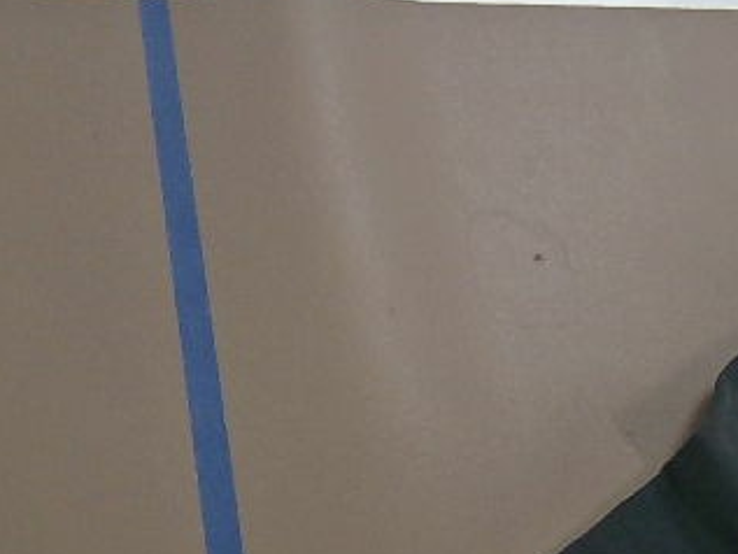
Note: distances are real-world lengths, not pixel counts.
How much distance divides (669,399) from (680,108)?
0.130 meters

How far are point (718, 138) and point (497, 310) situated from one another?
0.131 m

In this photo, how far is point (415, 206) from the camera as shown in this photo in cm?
38.4

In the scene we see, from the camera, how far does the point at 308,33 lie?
408 mm

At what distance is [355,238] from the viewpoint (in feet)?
1.222

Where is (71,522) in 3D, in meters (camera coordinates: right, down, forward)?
(-0.082, 0.068, 0.312)

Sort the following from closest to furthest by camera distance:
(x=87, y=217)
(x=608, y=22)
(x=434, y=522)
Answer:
1. (x=434, y=522)
2. (x=87, y=217)
3. (x=608, y=22)

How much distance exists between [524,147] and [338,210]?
7.9 cm

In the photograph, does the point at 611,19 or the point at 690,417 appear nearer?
the point at 690,417

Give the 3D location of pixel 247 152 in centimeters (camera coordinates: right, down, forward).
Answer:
(-4.1, -4.2, 38.0)

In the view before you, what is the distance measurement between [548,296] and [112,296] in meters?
0.144

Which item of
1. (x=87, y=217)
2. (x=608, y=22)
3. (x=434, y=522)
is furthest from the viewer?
(x=608, y=22)

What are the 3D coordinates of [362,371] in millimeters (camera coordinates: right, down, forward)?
(-2, 30, 350)

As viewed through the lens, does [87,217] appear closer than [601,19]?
Yes

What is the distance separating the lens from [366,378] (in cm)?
34.9

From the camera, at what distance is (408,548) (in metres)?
0.326

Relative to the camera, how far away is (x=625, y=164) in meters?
0.412

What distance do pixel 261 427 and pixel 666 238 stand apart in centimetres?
16.9

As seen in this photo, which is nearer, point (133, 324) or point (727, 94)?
point (133, 324)

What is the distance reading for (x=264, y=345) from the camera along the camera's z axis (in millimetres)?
347

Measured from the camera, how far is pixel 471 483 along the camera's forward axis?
33.9 centimetres

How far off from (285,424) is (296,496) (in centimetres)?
2.3

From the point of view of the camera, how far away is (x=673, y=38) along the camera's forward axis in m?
0.448
